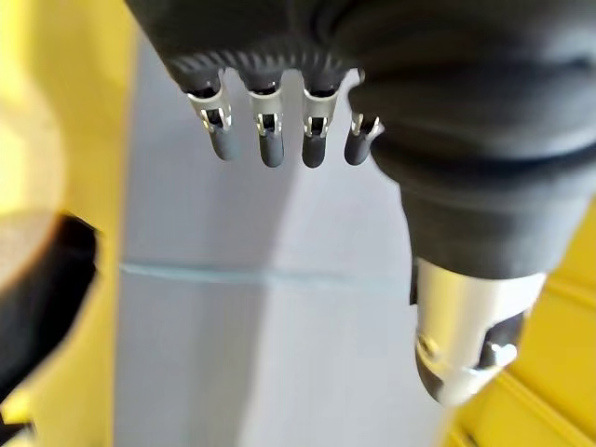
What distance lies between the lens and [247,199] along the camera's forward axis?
2.158 feet

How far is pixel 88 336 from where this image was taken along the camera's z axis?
13.36 inches

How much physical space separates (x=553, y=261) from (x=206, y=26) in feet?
0.340

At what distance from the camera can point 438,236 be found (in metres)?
0.061

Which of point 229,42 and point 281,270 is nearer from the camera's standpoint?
point 229,42

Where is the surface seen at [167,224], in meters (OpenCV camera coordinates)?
(-0.310, -0.016, 0.628)

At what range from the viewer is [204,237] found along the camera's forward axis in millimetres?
652

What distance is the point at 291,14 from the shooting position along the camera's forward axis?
0.220ft

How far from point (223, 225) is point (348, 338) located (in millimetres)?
468

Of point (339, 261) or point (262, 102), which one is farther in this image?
point (339, 261)

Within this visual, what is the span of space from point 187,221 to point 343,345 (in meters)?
0.536

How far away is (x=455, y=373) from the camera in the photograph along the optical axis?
0.283 feet

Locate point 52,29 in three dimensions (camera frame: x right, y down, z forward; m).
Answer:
(-0.203, -0.161, 0.221)

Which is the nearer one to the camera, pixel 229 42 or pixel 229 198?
pixel 229 42

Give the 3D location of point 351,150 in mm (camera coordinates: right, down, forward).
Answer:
(25, -45, 157)

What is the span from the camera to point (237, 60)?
0.087 metres

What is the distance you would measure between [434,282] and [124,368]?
81.1cm

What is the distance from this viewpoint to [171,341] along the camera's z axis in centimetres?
67.9

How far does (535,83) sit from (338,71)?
0.058 m

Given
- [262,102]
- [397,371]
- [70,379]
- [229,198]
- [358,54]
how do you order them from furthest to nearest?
1. [397,371]
2. [229,198]
3. [70,379]
4. [262,102]
5. [358,54]

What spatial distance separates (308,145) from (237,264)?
0.544 metres

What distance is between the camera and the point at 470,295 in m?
0.068

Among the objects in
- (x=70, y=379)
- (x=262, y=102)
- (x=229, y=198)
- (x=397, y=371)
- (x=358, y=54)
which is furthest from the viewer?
(x=397, y=371)
